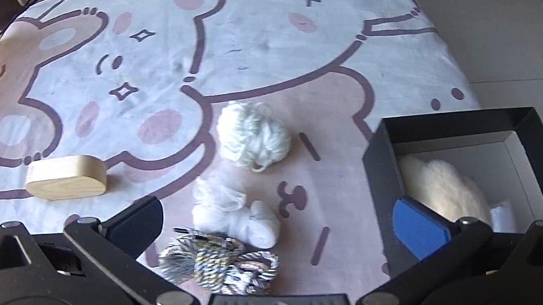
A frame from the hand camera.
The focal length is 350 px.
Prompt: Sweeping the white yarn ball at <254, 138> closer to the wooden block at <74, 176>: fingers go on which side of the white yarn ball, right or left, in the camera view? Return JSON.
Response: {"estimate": "right"}

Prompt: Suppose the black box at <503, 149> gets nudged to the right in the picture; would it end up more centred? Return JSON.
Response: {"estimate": "no"}

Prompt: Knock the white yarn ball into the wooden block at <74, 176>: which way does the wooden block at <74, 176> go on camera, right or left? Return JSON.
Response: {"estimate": "left"}

